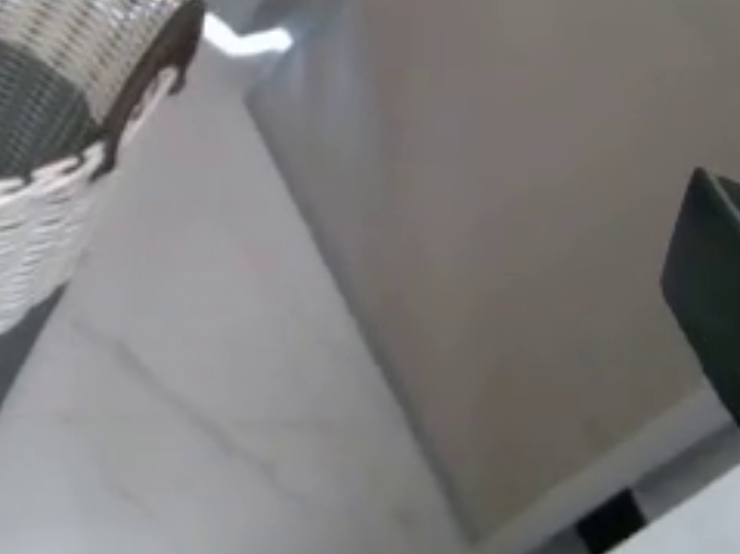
Which of pixel (382,431) and pixel (243,518) is at the greater distance from the camera?
A. pixel (243,518)
B. pixel (382,431)
Answer:
B.
Looking at this photo, what's the depth of pixel (236,366)?
A. 0.6 m
B. 1.2 m
C. 2.5 m
D. 0.3 m
Answer:
B.
Give the 3D distance separating pixel (565,382) and pixel (147,239). Give it in m.
Answer:
0.5 m.
For this image, determine the depth of pixel (147,239).
A. 0.7 m
B. 2.3 m
C. 1.2 m
Answer:
C.
